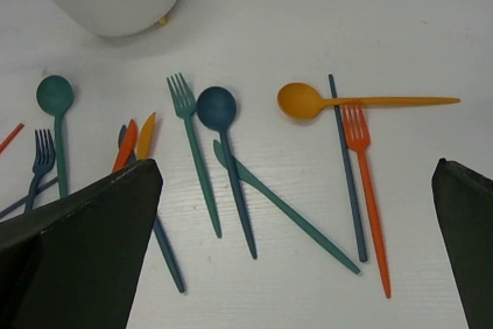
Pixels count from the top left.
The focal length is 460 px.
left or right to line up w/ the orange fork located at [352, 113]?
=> right
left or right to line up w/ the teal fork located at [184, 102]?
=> left
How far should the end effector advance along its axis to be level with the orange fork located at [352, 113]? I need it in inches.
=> 8.2 in
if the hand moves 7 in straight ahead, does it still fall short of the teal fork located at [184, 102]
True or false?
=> true
